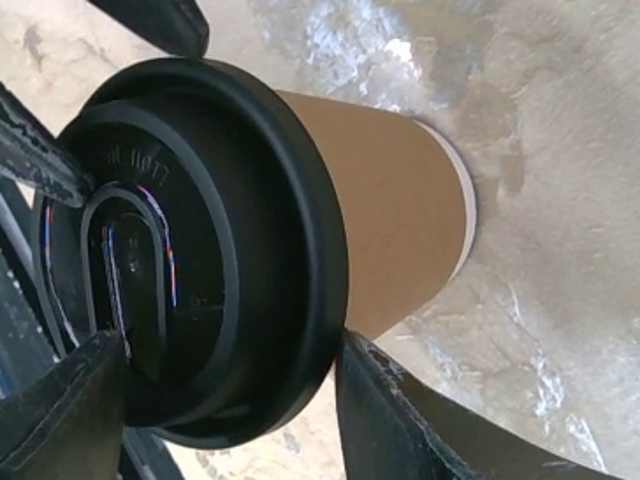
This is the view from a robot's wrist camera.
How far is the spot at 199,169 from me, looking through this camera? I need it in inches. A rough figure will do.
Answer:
It's about 5 inches away.
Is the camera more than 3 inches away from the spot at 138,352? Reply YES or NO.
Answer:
YES.
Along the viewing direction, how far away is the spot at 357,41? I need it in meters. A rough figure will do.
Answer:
Its depth is about 0.23 meters.
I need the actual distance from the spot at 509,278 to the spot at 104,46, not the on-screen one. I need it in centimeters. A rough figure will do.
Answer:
Straight line: 21 centimeters.
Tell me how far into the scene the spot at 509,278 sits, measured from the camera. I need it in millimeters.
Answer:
Around 213 millimeters.
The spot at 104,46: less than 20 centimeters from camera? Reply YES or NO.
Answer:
NO.
